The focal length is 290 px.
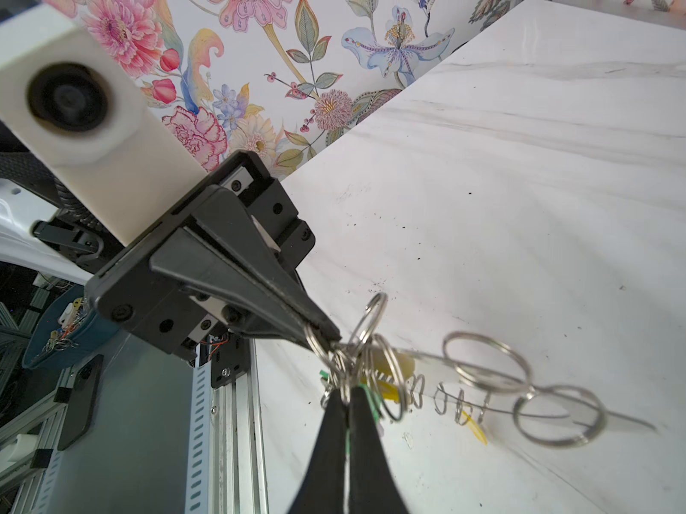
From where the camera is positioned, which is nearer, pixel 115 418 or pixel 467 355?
pixel 467 355

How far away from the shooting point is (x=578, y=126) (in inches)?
14.19

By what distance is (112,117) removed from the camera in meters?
0.098

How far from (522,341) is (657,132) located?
0.272m

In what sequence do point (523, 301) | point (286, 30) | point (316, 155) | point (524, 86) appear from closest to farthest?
point (523, 301), point (524, 86), point (286, 30), point (316, 155)

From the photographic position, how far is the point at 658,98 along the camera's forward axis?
32.8 centimetres

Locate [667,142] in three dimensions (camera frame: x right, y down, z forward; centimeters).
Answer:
(35.1, -11.6, 30.3)

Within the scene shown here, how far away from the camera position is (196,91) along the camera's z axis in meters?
0.537

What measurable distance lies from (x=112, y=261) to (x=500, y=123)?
0.489 meters

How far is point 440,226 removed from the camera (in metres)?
0.393

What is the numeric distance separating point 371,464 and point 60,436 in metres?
0.804

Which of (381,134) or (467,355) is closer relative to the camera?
(467,355)

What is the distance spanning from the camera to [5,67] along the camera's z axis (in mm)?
74

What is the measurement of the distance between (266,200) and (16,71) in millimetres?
100

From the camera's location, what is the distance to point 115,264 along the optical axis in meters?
0.134

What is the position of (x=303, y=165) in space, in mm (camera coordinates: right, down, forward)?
(-88, -192, 630)

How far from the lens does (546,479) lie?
239 millimetres

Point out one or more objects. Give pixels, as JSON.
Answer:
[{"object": "blue bin", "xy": [60, 329]}]
